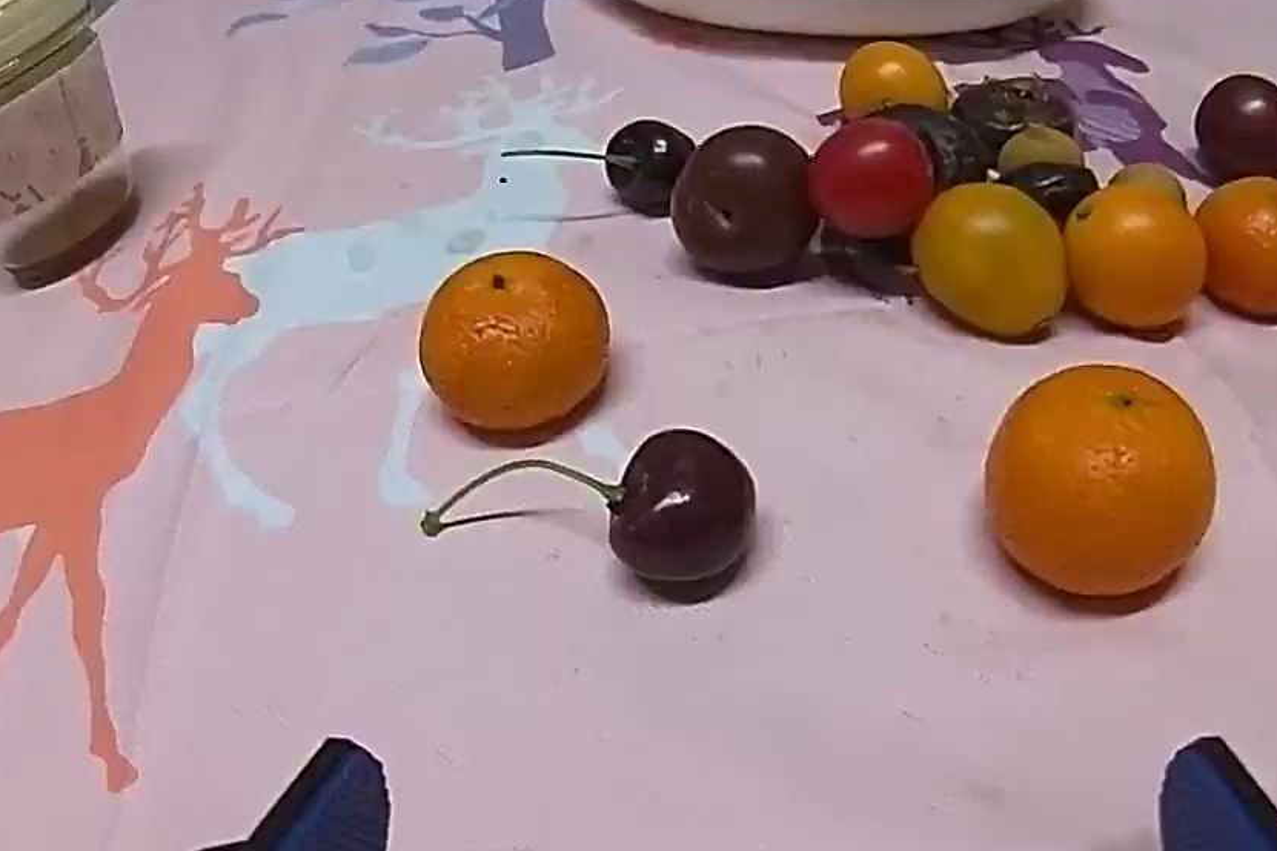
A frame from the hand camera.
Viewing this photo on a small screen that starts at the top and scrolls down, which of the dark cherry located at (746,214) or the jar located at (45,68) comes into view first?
The jar.

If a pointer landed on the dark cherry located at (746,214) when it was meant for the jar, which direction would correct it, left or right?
Left.

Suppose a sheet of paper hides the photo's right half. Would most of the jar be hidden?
No.

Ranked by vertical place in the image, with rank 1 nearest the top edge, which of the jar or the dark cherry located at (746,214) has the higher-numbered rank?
The dark cherry.

